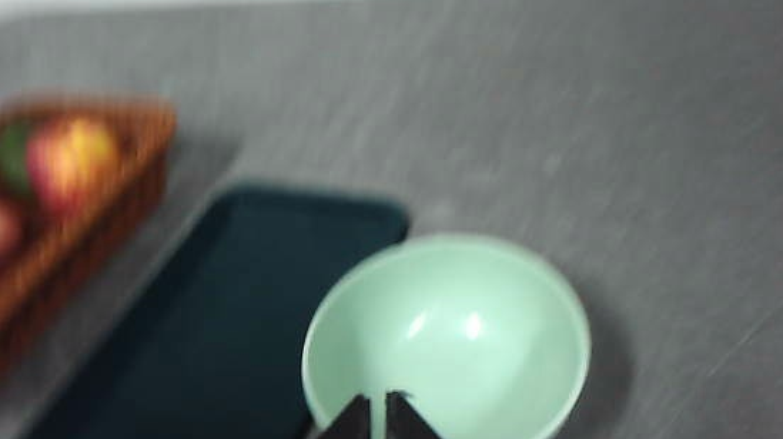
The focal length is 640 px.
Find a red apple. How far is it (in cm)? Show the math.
Pixel: (73, 151)
Opposite edges: (35, 191), (103, 124)
Apparent size = √((103 − 35)² + (191 − 124)²) = 95 px
True size ≈ 7.9 cm
Depth = focal length × true size ÷ apparent size = 640 × 7.9 ÷ 95 = 53.2 cm
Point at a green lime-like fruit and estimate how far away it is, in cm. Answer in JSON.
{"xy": [10, 148], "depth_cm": 56.0}
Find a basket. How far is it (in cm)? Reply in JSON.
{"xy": [64, 251], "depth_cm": 43.2}
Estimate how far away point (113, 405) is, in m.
0.398
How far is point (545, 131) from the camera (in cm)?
49.2
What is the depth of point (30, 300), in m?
0.416
